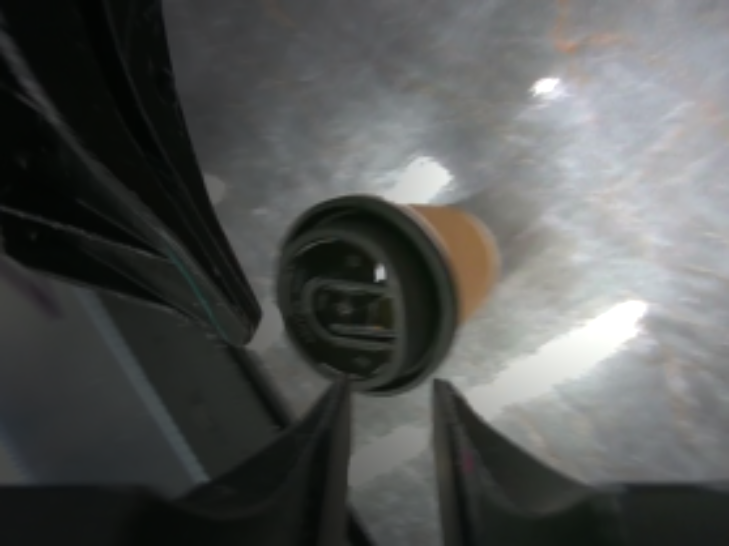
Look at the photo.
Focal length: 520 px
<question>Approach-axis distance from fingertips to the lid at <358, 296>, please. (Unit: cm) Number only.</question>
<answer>6.6</answer>
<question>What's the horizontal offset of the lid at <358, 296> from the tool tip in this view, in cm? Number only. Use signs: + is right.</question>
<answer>-1.4</answer>
